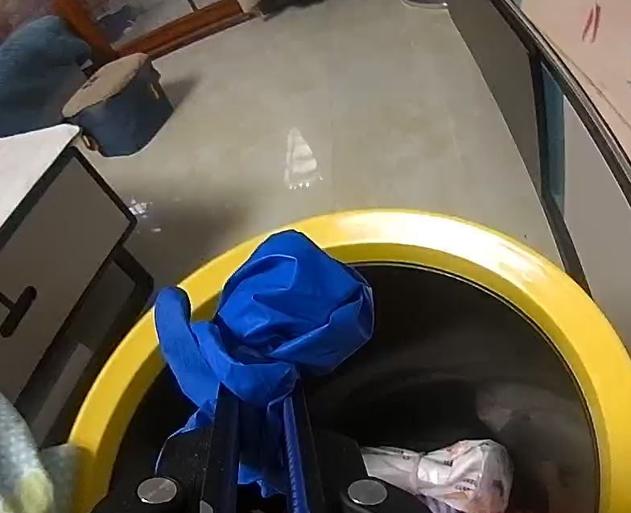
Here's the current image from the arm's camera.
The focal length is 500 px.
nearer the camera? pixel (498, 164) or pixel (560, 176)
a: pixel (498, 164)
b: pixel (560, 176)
b

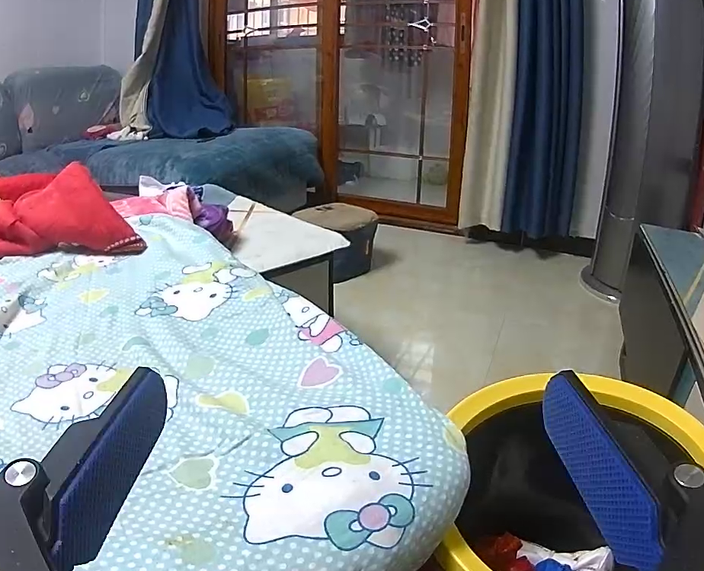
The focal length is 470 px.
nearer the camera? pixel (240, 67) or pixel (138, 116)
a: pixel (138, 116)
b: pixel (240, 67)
a

